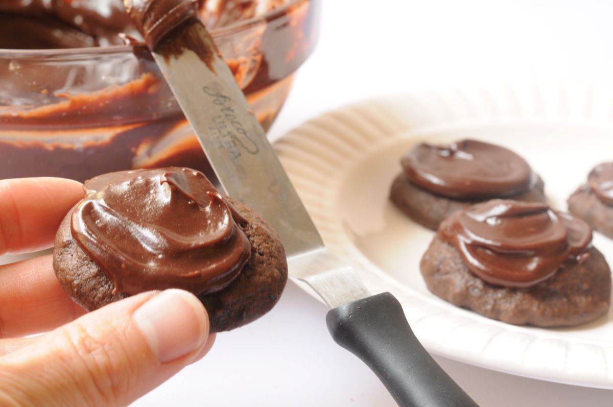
Is the chocolate frosting swirl located at [160, 231] out past 48 cm from the camera? True or false?
Answer:
False
Need the closer of pixel [63, 189] and the chocolate cookie located at [215, 296] to the camera.
Answer:
The chocolate cookie located at [215, 296]
farther from camera: pixel [468, 284] or pixel [453, 349]?
Answer:
Pixel [468, 284]
Next, the distance between the chocolate cookie located at [215, 296] and the chocolate frosting swirl located at [160, 231]. [centimeters]
Answer:
2.0 cm
From where this photo was taken, how far away is pixel [149, 58] in centimeters?
Answer:
28.2 cm
